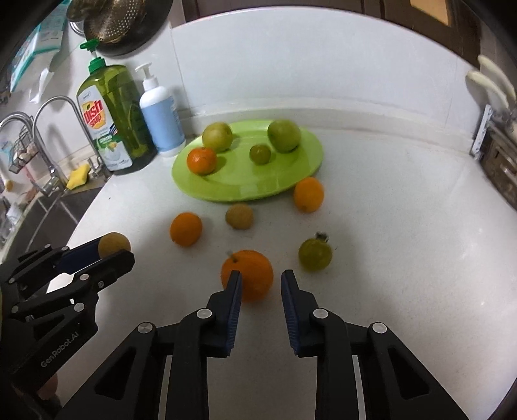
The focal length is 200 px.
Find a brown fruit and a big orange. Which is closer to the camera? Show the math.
Brown fruit: pixel (239, 216), depth ~ 19.1 cm
Big orange: pixel (247, 275), depth ~ 11.3 cm
Compare the depths: 11.3 < 19.1
Answer: big orange
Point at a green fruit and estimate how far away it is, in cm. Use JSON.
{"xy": [314, 254], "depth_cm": 15.3}
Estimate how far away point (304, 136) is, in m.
0.286
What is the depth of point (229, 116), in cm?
34.7
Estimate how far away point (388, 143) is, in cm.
30.2
